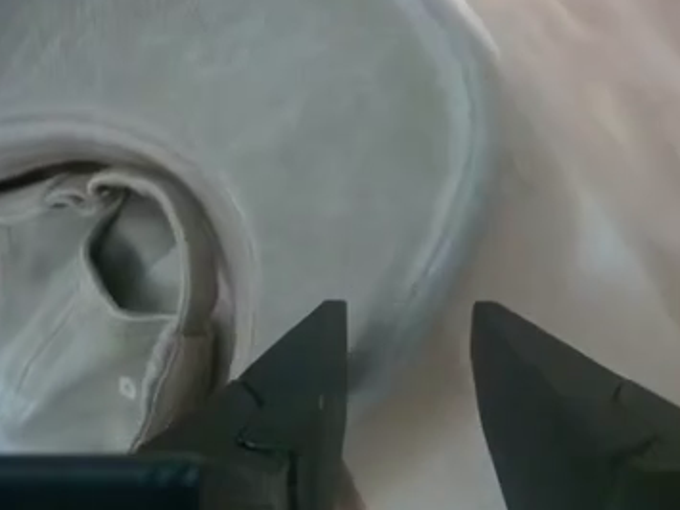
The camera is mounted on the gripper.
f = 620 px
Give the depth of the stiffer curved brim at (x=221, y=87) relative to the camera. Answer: 0.159 m.
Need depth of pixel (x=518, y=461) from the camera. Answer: 0.085 m.
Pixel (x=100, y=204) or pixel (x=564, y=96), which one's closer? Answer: Pixel (x=564, y=96).
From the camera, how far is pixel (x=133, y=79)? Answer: 0.165 m.
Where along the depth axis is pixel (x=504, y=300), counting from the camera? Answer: 0.137 m.
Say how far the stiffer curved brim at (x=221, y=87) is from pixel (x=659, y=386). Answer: 0.122 m.
